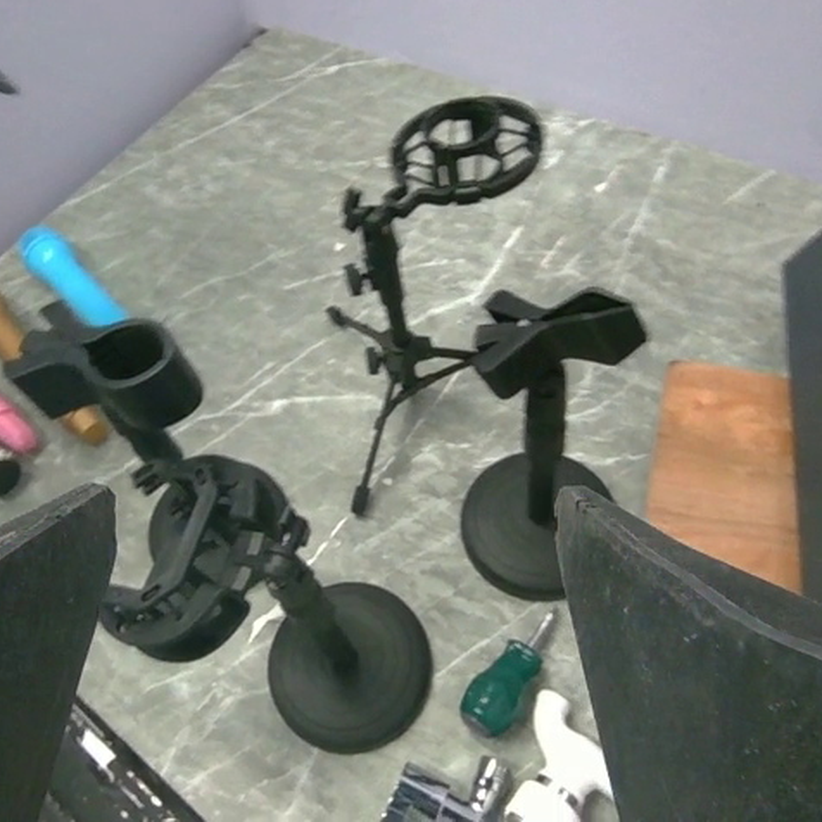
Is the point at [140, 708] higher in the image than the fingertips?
no
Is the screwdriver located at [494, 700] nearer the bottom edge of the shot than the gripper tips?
yes
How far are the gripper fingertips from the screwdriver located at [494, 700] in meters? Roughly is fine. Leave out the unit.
0.35
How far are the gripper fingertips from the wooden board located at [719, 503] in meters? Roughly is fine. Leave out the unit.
0.44
